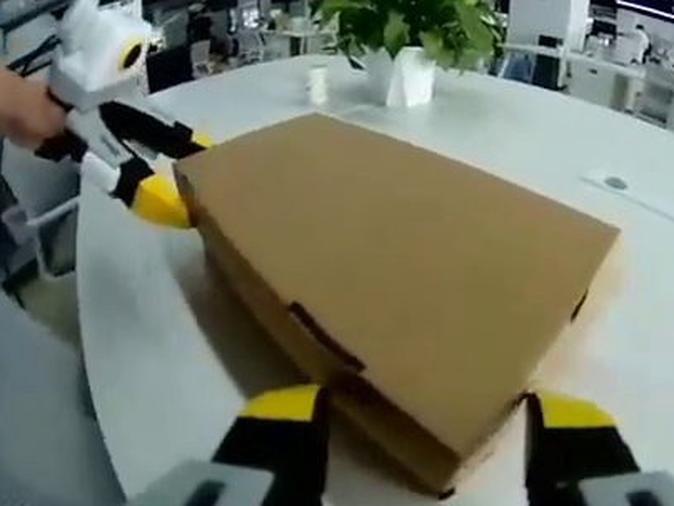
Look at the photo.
Is the box at (394, 249) farther from the camera than the surface at (186, 261), or is it the other way around? Answer in JSON. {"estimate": "surface at (186, 261)"}
Depth of the surface at (162, 393) from the viewer (cm)? Answer in JSON. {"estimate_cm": 21}
Which one's nearer, the surface at (329, 244) or the surface at (402, 184)? Answer in JSON. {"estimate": "surface at (329, 244)"}
If I'm looking through this camera, how far away is the surface at (487, 364) (cm)? Answer in JSON. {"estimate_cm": 9}
Tell me how far into the scene the surface at (411, 57) sits, measured from the camera. Measure in cm. Answer in JSON. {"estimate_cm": 58}
Report the point-to-point distance between the box at (394, 249) and the surface at (186, 261). Measure in cm. Answer in JSON. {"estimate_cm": 24}
